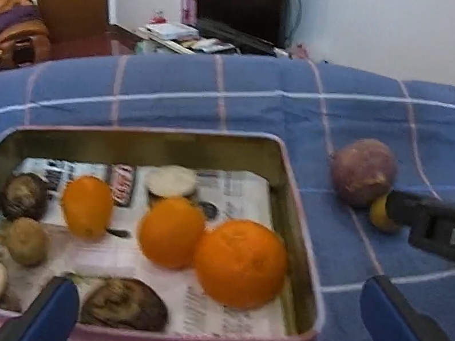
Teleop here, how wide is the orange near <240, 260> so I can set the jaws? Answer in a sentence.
My estimate is 0.044 m.
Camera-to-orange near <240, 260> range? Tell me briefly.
Somewhere near 0.157 m.
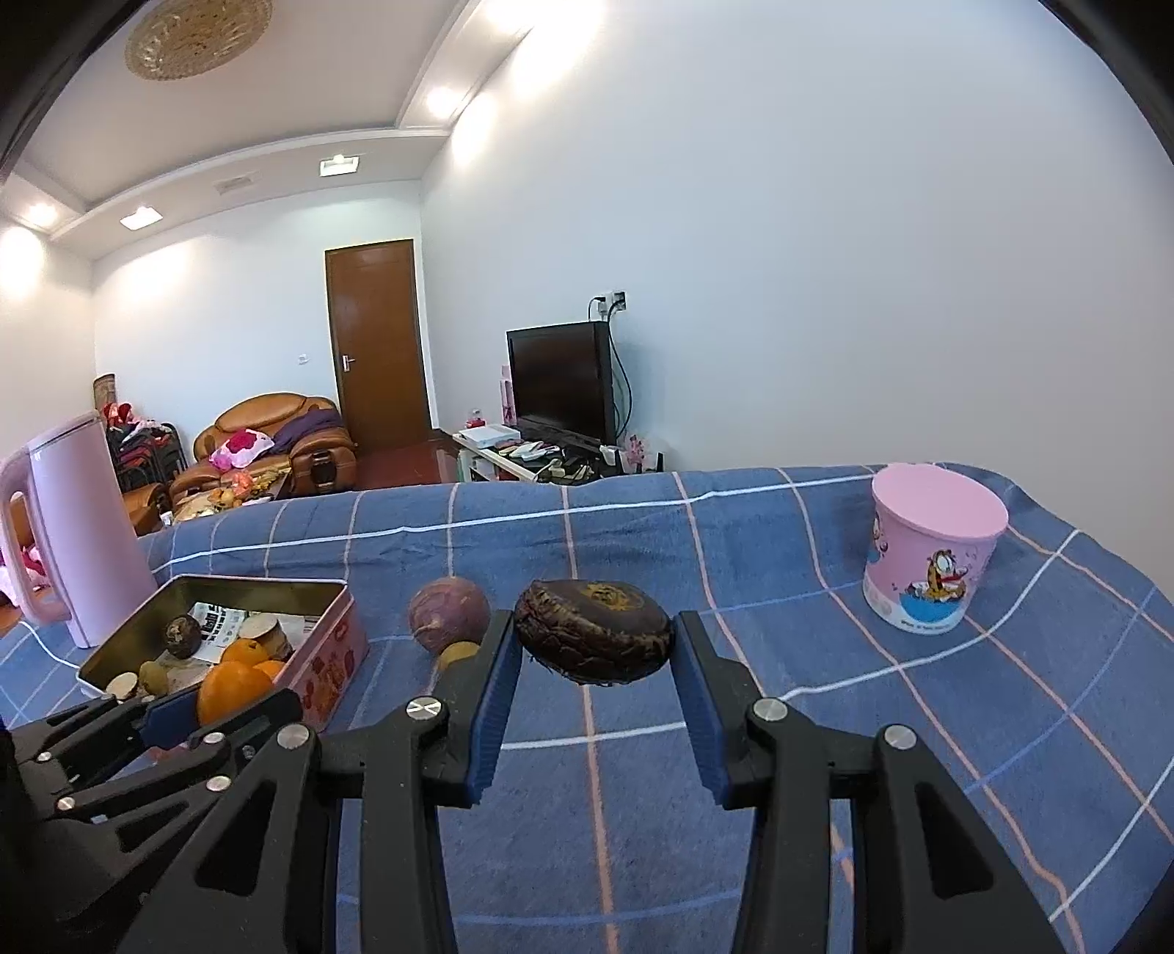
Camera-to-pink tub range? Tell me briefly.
Somewhere near 0.202 m.
